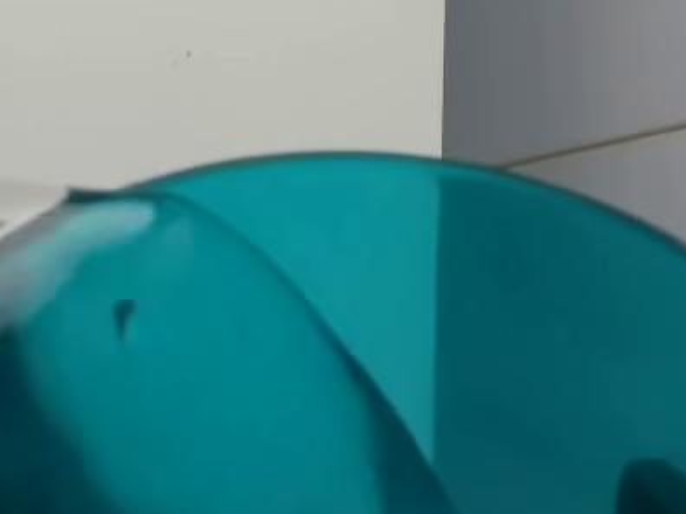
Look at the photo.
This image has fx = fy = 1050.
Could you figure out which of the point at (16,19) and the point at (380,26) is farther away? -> point at (380,26)
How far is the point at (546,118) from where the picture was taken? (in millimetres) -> 549
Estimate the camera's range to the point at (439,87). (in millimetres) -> 476
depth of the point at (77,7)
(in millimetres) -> 292
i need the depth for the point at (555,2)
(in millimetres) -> 562
